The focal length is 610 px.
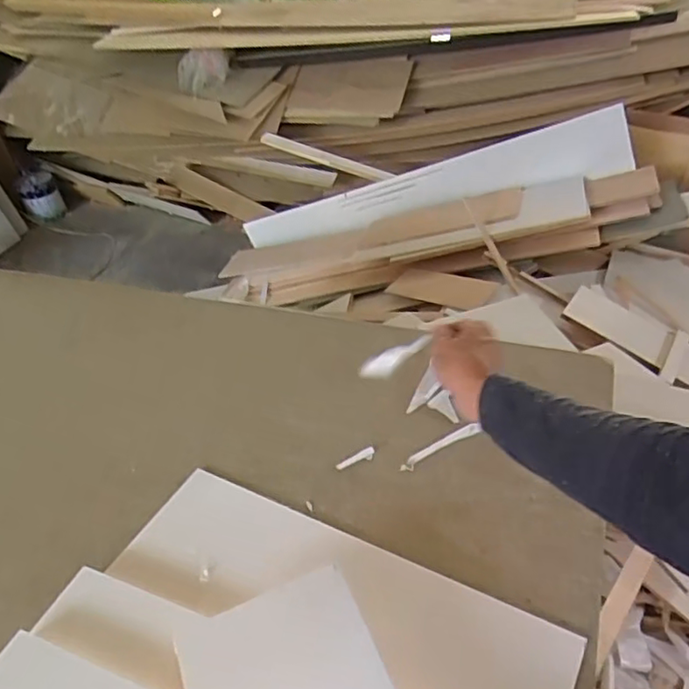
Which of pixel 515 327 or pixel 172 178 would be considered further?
pixel 172 178

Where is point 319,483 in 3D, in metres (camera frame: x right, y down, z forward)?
(-0.028, 0.168, 0.744)

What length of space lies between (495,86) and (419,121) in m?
0.292

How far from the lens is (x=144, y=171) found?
259.6cm

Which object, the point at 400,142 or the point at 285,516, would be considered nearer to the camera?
the point at 285,516

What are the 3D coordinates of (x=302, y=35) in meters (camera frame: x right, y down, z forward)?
(-0.147, -1.133, 2.300)

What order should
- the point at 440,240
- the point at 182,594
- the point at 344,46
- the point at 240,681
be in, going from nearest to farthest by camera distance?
1. the point at 240,681
2. the point at 182,594
3. the point at 440,240
4. the point at 344,46

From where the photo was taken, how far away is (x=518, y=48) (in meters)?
1.973

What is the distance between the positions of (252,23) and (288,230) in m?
0.816

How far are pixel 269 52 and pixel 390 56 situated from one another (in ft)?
1.564

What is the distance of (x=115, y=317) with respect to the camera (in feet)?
3.410

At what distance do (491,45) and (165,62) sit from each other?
117.2 cm

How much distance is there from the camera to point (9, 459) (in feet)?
2.840

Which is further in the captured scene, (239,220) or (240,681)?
(239,220)

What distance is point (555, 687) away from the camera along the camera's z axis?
0.529 meters

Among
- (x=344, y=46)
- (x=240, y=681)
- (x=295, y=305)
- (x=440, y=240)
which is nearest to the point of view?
(x=240, y=681)

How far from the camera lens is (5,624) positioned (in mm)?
668

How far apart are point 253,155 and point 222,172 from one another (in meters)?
0.188

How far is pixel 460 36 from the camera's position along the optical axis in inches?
82.79

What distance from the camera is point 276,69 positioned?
7.671 feet

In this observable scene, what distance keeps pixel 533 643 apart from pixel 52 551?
1.782 feet

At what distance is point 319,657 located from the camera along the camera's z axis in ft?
1.746

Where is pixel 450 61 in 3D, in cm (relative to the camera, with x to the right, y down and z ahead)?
(37.2, -97.8, 212.5)
